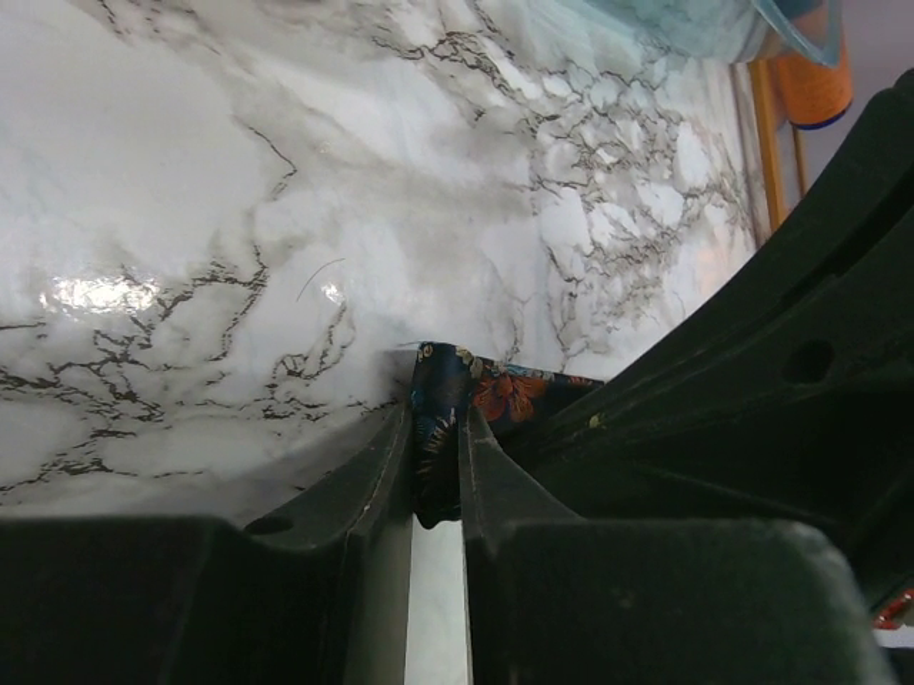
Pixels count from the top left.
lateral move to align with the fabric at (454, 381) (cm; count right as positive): +0.5
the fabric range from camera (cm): 13.8
